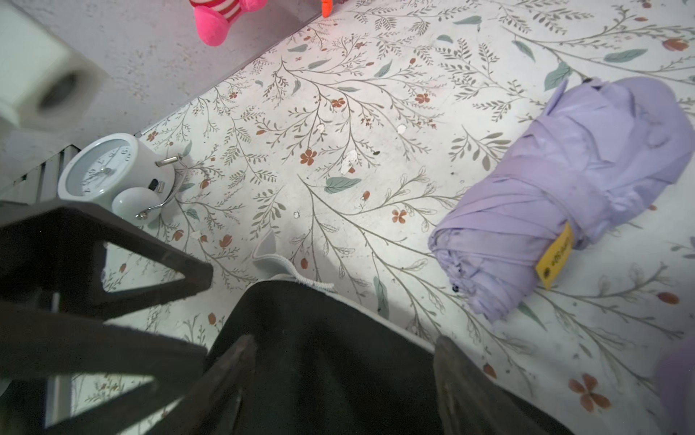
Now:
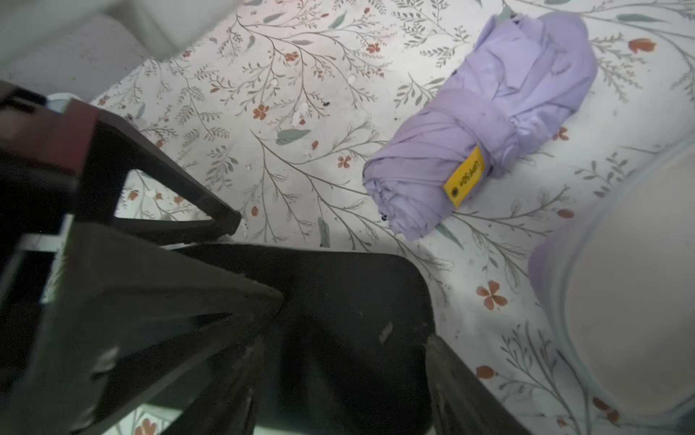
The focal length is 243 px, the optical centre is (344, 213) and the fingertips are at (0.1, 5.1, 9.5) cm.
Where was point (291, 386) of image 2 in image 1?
out of view
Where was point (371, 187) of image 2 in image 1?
[444, 256]
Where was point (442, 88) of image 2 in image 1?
[514, 151]
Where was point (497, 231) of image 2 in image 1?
[585, 311]
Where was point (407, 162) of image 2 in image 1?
[492, 237]
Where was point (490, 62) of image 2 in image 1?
[575, 131]
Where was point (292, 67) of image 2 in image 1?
[339, 113]
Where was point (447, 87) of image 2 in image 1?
[523, 152]
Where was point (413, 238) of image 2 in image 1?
[494, 319]
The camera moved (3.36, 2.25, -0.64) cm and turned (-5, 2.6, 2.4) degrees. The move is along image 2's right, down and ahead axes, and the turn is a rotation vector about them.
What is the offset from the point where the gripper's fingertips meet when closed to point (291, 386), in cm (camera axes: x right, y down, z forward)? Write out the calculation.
Same point in image 1: out of view, so can't triangulate
Estimated depth: about 12.1 cm
Right of the camera: about -2.6 cm
Down from the camera: about 8.0 cm
Offset = (right, down, depth) - fingertips = (-2.6, 8.0, 12.1) - (0.1, 5.1, 9.5) = (-2.7, 2.9, 2.6) cm
If I closed now, would that point be between the fingertips? no
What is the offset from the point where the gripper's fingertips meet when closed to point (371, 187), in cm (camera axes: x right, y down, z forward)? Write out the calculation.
Same point in image 1: (444, 256)
Lens distortion: small
With the camera's turn undone = (444, 256) rotated by (5, -2.6, -2.4) degrees = (432, 230)
Parallax in x = 432 - 371 = 61 px
Pixels from centre = 432 - 344 = 88 px
Depth = (focal length * move right - pixels from centre * move ahead) / parallax = (243 * 3.36 - 88 * (-0.64)) / 61 = (816.48 - (-56.32)) / 61 = 872.8 / 61 = 14.3 cm
Right of the camera = (x - centre x) * depth / focal length = (371 - 344) * 14.3 / 243 = 1.6 cm
Down from the camera = (y - centre y) * depth / focal length = (187 - 213) * 14.3 / 243 = -1.5 cm
Offset = (right, down, depth) - fingertips = (1.6, -1.5, 14.3) - (0.1, 5.1, 9.5) = (1.5, -6.6, 4.8) cm
If I closed now, would that point be between the fingertips? no
